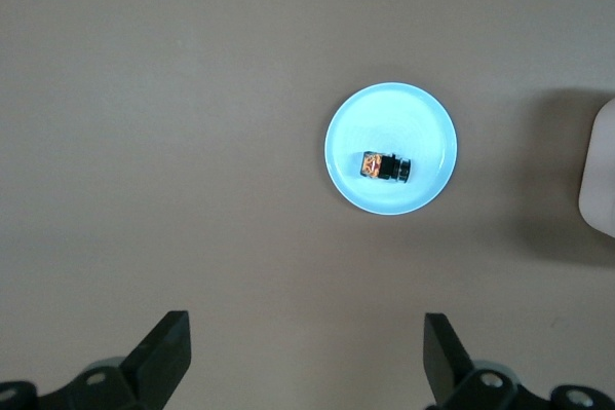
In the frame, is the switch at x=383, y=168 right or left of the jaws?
right
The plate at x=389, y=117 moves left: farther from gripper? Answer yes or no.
No.
